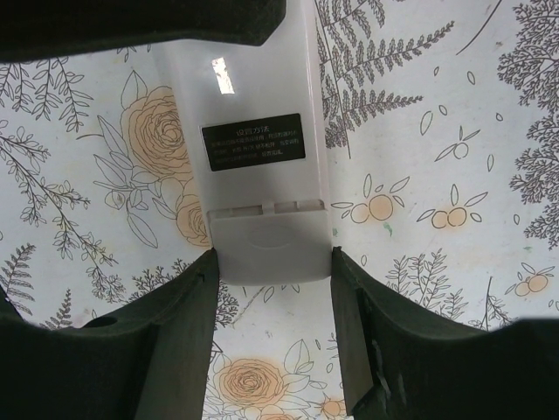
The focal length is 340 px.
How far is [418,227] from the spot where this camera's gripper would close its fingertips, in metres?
0.069

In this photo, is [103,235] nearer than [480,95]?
No

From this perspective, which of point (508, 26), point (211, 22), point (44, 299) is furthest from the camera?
point (44, 299)

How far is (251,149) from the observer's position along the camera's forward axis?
0.415ft

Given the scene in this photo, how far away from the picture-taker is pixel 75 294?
17.7cm

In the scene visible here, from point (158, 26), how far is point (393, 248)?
136 millimetres

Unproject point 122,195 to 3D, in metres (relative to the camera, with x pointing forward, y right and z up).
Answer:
(0.156, -0.072, 0.008)

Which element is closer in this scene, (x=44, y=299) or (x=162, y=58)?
(x=162, y=58)

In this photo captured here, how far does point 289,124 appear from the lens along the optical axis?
0.400 ft

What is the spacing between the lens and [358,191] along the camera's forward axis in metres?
0.155

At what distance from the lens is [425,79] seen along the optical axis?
137 millimetres

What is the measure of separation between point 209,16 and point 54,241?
0.462 feet

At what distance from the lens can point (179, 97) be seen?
0.120m

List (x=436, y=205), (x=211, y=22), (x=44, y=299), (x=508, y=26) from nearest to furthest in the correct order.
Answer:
(x=211, y=22) < (x=508, y=26) < (x=436, y=205) < (x=44, y=299)

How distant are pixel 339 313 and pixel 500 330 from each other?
0.282 ft

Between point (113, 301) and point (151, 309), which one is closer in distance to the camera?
point (151, 309)

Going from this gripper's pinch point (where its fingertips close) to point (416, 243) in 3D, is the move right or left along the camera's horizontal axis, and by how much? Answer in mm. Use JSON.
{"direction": "right", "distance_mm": 67}

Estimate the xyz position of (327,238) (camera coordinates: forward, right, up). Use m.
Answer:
(0.139, 0.019, -0.010)

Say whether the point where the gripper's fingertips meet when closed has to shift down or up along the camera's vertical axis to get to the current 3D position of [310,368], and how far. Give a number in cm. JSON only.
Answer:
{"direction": "down", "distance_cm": 6.9}

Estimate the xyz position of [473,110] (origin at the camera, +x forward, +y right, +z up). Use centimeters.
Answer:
(14.1, 8.1, 4.3)

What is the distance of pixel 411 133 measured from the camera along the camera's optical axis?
145 millimetres

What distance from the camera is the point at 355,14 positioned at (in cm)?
12.8

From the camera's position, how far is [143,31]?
0.067 meters

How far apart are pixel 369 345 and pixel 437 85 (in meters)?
0.109

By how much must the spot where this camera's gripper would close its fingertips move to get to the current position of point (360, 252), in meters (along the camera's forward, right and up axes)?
(0.018, 0.040, 0.000)

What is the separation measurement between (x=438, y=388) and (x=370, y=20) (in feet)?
0.415

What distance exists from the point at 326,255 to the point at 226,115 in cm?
6.8
